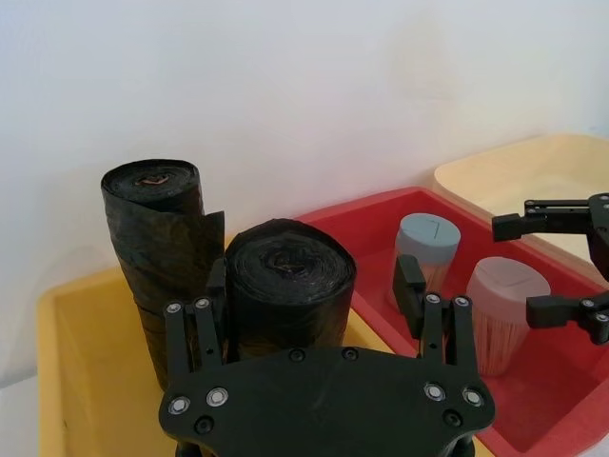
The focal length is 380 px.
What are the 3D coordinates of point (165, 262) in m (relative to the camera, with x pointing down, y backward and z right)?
(0.016, -0.185, -0.069)

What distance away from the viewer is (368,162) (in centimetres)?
37.8

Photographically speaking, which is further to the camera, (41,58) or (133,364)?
(133,364)

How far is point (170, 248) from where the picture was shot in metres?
0.181

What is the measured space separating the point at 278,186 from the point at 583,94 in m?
0.553

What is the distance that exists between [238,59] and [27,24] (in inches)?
4.56

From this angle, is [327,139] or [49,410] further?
[327,139]

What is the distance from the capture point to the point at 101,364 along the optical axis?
0.273 m

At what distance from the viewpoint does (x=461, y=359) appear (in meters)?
0.131

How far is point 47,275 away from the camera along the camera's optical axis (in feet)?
0.835

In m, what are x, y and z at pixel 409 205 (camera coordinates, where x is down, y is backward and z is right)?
(-0.028, -0.418, 0.118)

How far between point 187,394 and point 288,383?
0.097ft

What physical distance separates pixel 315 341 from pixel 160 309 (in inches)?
3.90

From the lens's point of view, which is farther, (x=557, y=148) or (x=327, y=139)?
(x=557, y=148)

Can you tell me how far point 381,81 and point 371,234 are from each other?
154 mm

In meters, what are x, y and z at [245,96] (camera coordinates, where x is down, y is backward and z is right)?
(-0.096, -0.268, -0.041)

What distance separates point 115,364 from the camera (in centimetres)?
27.4

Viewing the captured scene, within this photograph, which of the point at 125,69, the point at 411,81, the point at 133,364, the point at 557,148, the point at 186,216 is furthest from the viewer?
the point at 557,148

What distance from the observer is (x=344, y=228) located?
37.7cm

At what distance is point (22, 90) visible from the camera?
0.200 metres

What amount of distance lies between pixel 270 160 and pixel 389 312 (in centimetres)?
17.6

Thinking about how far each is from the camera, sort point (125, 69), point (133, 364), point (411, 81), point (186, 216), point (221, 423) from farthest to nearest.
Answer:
point (411, 81) → point (133, 364) → point (125, 69) → point (186, 216) → point (221, 423)

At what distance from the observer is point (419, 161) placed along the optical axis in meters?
0.429
